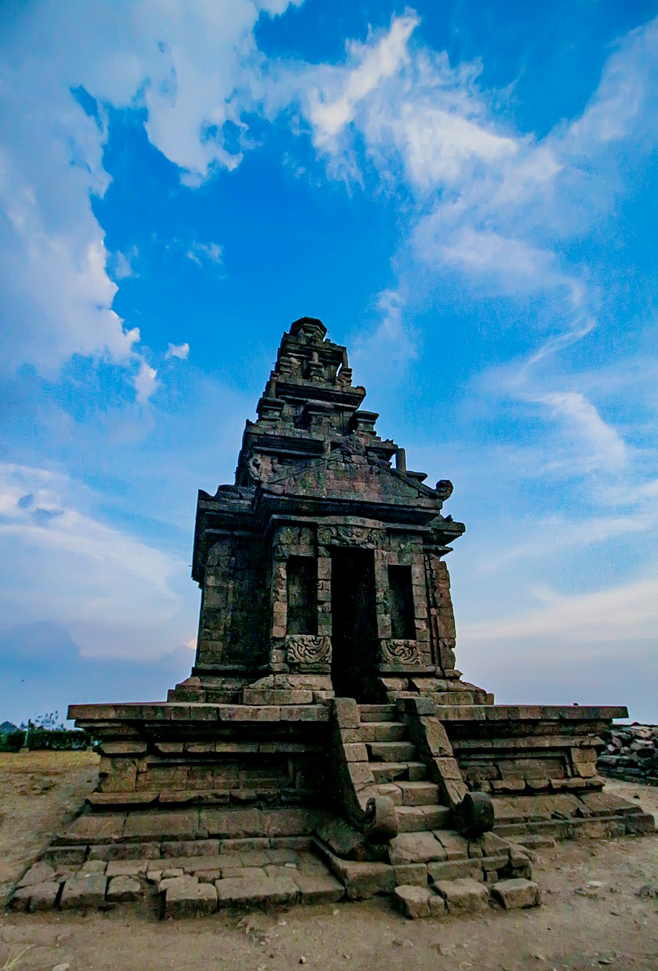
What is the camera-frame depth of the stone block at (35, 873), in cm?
557.0
